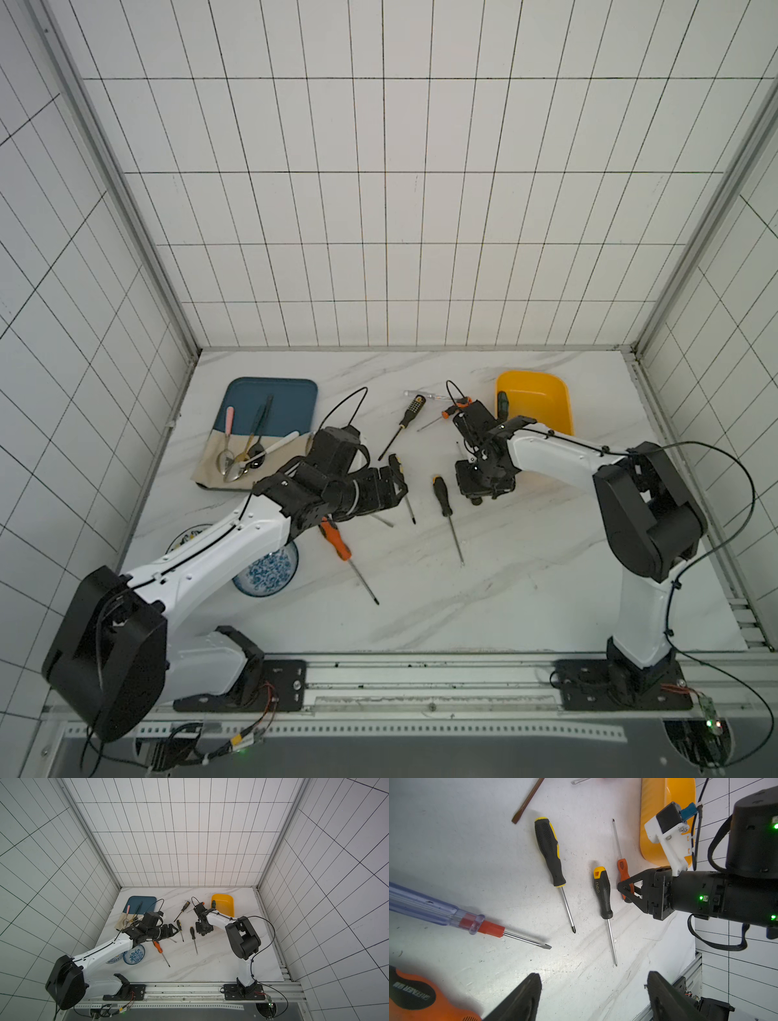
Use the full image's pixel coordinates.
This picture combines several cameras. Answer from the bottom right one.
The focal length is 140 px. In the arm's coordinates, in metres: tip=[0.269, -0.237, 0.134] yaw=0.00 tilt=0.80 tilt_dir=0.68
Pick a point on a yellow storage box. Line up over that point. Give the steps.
Yellow storage box: at (654, 802)
Going straight down, the gripper lands at: (537, 941)
Error right in the picture: about 0.224 m
Error up in the picture: about 0.238 m
Picture right, in the arm's axes = (cos(yaw), sin(yaw)) = (cos(0.00), sin(0.00)) = (1.000, 0.000)
Picture up, in the arm's axes = (-sin(yaw), cos(yaw)) = (0.000, 1.000)
Move = error right * picture right + error up * picture up = 0.224 * (1.000, 0.000) + 0.238 * (0.000, 1.000) = (0.224, 0.238) m
New position = tip + move = (0.269, -0.237) + (0.224, 0.238) = (0.493, 0.001) m
Length of the move = sqrt(0.224^2 + 0.238^2) = 0.327 m
Lined up already (within 0.02 m)? 0.327 >= 0.02, so no
